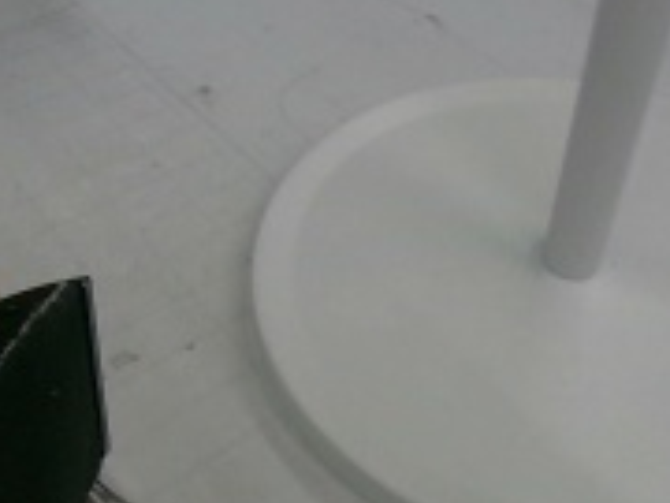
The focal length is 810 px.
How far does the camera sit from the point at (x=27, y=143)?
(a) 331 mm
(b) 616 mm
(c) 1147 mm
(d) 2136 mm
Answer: a
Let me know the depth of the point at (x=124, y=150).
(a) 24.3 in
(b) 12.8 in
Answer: b
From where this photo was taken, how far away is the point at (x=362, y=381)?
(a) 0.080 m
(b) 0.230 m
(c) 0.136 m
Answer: b
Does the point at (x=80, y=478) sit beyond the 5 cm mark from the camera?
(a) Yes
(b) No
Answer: a
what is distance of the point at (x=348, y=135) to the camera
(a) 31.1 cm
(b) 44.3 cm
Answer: a
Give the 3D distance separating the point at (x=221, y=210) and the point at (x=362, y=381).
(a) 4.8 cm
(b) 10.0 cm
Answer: b
